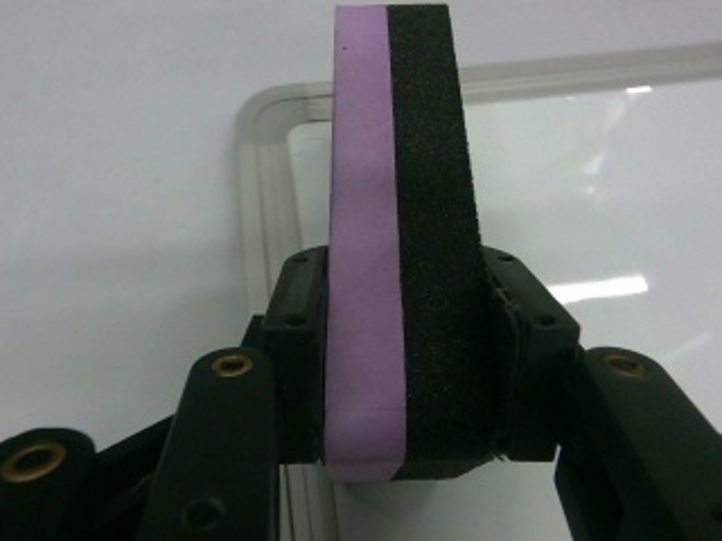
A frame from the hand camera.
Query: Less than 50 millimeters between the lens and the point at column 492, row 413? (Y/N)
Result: N
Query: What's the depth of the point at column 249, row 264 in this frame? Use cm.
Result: 14.2 centimeters
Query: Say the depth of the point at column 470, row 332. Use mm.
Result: 85 millimeters
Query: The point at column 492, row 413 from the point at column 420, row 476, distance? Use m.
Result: 0.020 meters
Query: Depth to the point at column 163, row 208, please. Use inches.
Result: 6.4 inches
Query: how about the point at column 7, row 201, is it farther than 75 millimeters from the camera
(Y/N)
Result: Y
